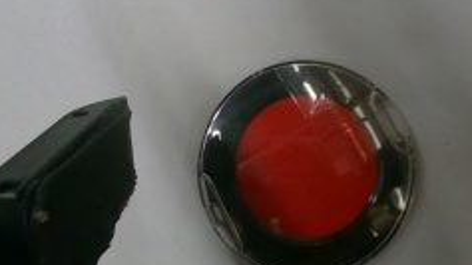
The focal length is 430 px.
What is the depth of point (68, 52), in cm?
13.7
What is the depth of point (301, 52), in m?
0.136
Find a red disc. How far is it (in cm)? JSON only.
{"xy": [307, 166], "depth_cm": 12.3}
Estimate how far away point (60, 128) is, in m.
0.080
